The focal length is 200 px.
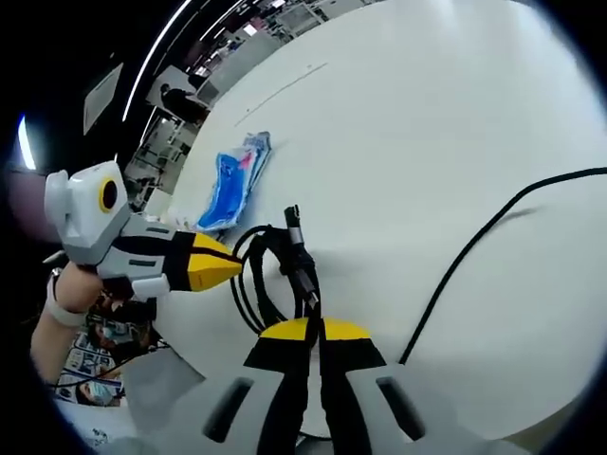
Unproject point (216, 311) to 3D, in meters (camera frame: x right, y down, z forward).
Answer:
(-0.139, 0.117, 0.248)

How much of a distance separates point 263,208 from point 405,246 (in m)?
0.179

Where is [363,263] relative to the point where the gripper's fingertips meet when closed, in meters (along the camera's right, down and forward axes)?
(0.028, -0.029, 0.024)

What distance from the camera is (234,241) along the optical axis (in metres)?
0.266

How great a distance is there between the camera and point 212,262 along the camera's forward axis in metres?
0.144

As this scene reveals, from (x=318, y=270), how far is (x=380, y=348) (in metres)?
0.085

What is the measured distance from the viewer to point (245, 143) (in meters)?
0.320

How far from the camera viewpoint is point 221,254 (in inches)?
6.33

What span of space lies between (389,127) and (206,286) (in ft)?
0.737

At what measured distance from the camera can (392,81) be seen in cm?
19.1

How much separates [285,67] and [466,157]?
553mm

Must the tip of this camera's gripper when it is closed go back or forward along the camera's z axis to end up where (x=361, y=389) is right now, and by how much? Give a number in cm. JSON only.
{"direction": "back", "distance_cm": 8.1}

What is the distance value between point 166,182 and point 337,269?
5.537 meters

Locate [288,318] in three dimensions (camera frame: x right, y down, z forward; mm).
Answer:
(-23, 83, 174)

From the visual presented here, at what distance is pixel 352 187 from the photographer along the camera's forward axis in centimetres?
18.0

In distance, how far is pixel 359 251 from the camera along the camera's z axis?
157 mm

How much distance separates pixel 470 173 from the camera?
0.383 ft

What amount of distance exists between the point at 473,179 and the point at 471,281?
7.7 centimetres

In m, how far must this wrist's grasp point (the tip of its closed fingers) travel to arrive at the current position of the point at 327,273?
0.044

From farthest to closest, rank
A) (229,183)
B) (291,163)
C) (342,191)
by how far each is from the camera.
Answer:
1. (229,183)
2. (291,163)
3. (342,191)

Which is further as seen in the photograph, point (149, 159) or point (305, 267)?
point (149, 159)

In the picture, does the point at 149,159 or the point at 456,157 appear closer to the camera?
the point at 456,157

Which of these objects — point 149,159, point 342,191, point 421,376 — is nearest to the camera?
point 421,376

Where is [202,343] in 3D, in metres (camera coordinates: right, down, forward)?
(-0.181, 0.185, 0.252)

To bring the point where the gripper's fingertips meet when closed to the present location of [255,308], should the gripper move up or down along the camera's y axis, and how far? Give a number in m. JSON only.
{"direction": "down", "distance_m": 0.031}

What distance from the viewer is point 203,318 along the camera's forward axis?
0.877 feet

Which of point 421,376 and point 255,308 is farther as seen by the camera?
point 255,308
